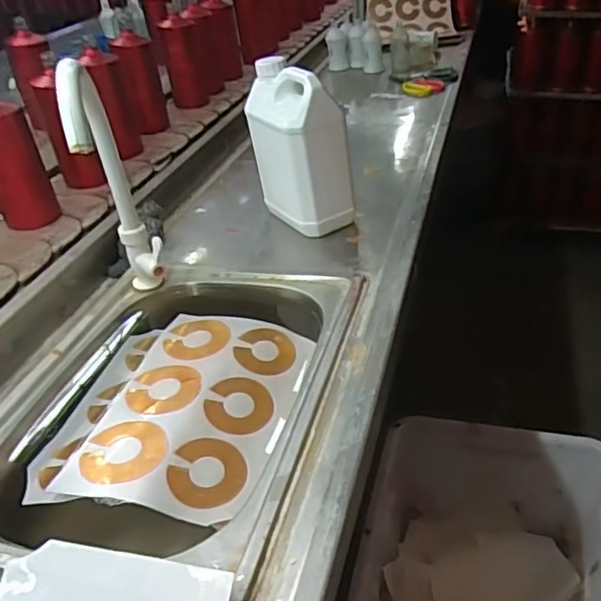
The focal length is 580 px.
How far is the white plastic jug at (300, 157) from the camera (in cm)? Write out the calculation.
Edges: (279, 55), (319, 238)
Real size ≈ 28.2 cm
Apparent size = √((319 - 279)² + (238 - 55)²) = 187 px
Distance from the camera = focal length × real size / apparent size = 580 × 28.2 / 187 = 87.5 cm
